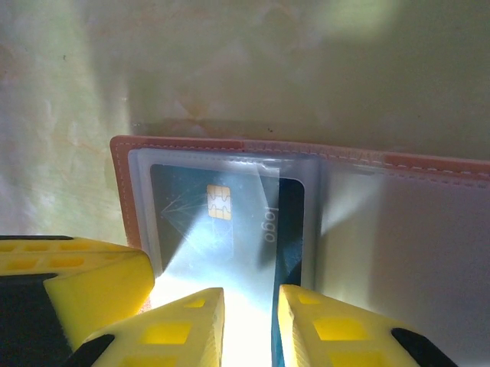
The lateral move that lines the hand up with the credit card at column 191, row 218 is 2 centimeters left.
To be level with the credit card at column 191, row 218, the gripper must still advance 2 centimeters.
